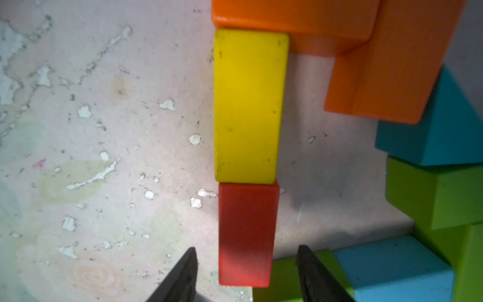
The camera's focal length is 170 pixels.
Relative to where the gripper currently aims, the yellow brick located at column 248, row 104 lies 2 mm right and 73 mm up.
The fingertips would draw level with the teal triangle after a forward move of 7 mm.
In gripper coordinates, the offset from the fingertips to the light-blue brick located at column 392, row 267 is 94 mm right, 19 mm down and 4 mm forward.
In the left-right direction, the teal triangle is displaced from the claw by 80 mm right.
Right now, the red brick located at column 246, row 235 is 14 mm from the gripper tips.
